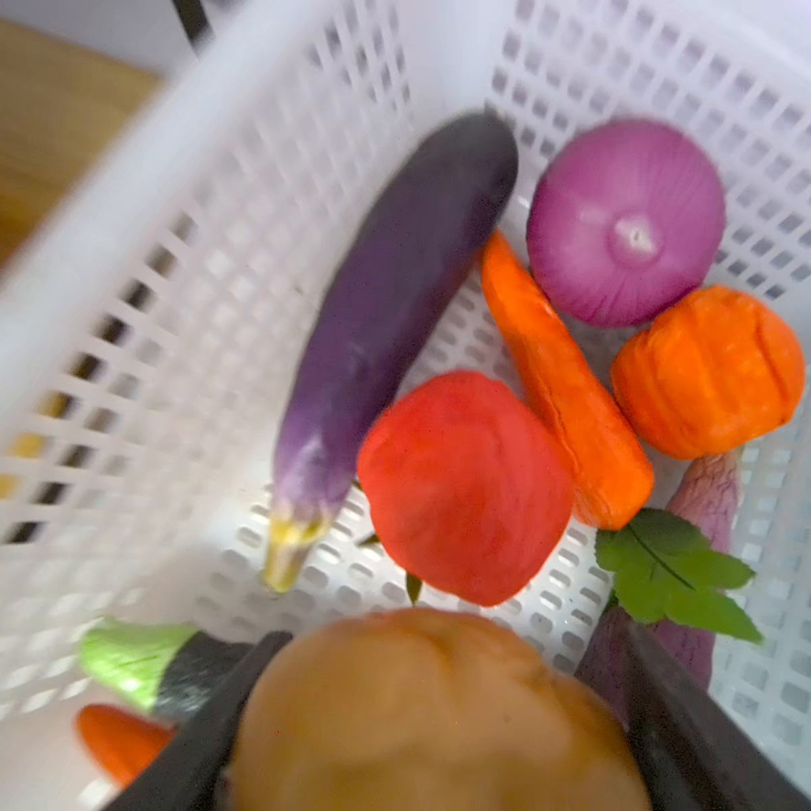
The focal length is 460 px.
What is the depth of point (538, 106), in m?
0.198
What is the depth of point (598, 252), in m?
0.167
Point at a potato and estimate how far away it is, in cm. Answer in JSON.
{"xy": [436, 724], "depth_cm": 6.3}
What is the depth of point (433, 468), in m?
0.133
